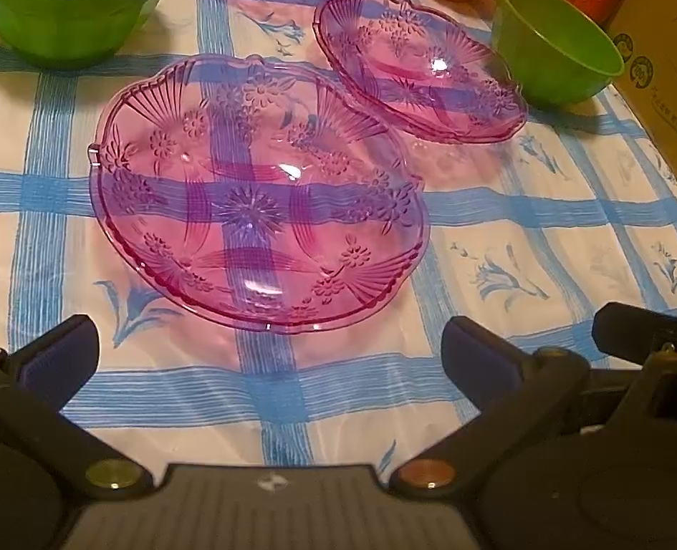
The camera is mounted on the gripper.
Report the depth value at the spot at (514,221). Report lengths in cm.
Around 37.3 centimeters

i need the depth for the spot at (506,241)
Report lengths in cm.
Around 35.7 centimeters

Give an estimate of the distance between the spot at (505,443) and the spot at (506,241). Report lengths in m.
Around 0.301 meters

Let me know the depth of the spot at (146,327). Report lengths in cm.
Around 24.0 centimeters

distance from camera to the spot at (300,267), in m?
Around 0.292 meters

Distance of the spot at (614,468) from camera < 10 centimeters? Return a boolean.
True

